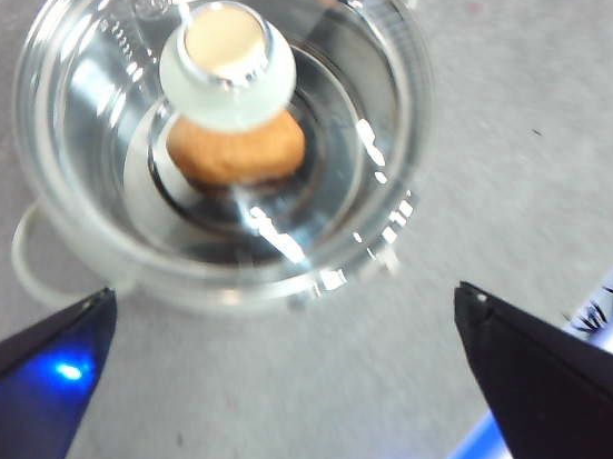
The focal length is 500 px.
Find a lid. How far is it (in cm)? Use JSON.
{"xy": [368, 99], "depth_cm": 36.0}
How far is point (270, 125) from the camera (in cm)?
31.7
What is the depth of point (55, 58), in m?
0.301
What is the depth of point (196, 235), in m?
0.372
